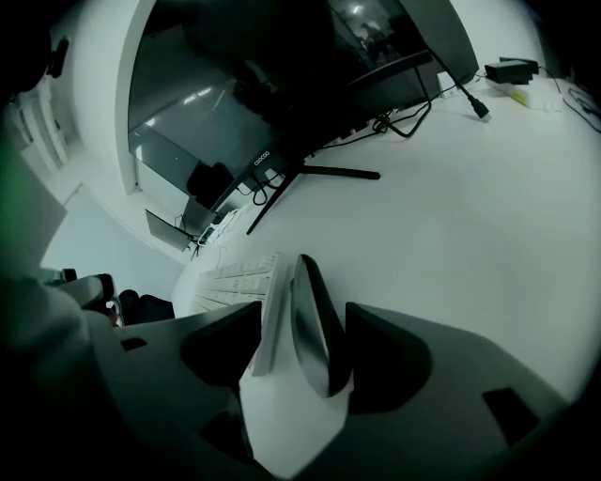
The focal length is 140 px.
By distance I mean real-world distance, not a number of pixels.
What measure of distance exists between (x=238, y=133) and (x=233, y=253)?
0.296 metres

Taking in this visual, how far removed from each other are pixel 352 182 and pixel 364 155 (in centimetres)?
7.4

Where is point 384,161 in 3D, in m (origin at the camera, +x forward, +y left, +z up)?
(0.181, -0.126, 0.114)

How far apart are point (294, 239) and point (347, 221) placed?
89 millimetres

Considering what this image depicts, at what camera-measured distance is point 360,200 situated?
173 mm

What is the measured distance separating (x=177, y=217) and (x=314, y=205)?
1213 millimetres

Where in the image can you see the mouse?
[315,328]

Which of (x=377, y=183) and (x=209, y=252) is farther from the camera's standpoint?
(x=209, y=252)

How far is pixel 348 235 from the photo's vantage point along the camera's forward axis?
0.157m

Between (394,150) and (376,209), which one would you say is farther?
(394,150)

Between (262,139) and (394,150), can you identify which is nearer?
(394,150)

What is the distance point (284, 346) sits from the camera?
4.99 inches

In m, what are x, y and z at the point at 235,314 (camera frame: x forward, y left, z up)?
(0.065, 0.034, -0.040)

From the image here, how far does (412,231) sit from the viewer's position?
0.110 metres

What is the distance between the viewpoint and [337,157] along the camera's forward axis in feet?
0.929

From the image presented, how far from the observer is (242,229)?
1.400ft

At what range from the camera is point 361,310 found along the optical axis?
69 millimetres

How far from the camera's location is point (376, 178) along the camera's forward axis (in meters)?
0.173
